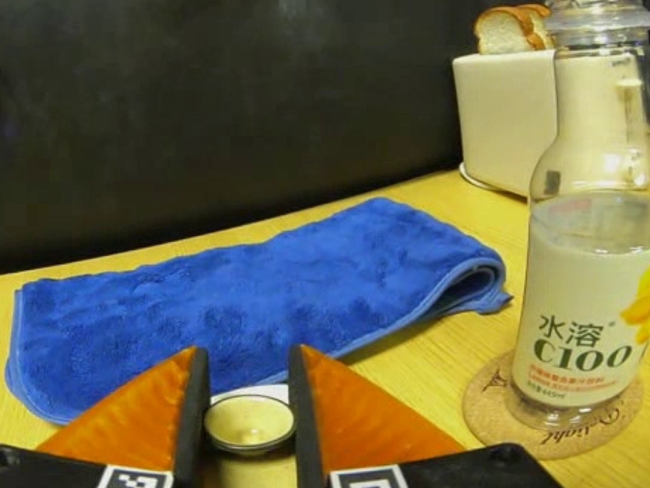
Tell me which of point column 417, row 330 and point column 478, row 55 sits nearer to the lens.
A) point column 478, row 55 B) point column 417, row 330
B) point column 417, row 330
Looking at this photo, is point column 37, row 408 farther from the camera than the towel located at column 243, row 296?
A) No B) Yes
A) No
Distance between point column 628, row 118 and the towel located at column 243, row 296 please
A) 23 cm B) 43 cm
A) 23 cm
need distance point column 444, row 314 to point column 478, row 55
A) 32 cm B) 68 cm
A) 32 cm
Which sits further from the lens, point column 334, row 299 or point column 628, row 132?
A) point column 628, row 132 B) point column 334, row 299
B) point column 334, row 299
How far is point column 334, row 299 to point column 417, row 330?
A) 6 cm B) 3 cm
A) 6 cm
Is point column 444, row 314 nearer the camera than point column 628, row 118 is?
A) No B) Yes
A) No
